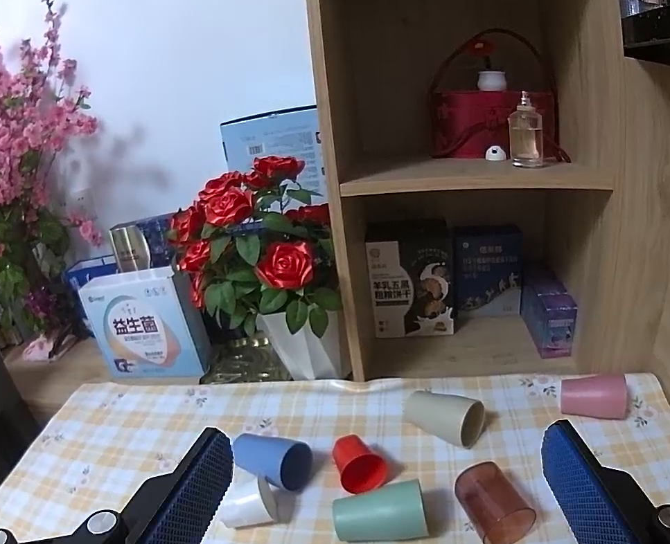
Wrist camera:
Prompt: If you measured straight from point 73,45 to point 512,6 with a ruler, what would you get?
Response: About 44.8 in, straight-line.

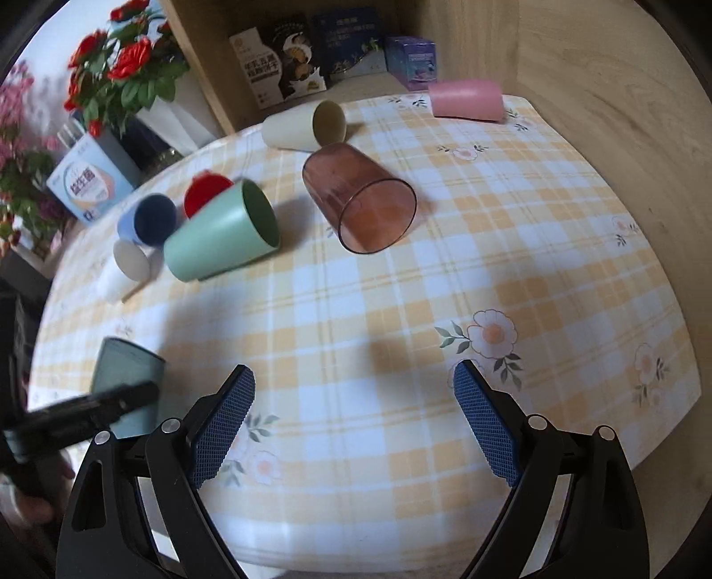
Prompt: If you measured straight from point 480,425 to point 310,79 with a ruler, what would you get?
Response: About 27.7 in, straight-line.

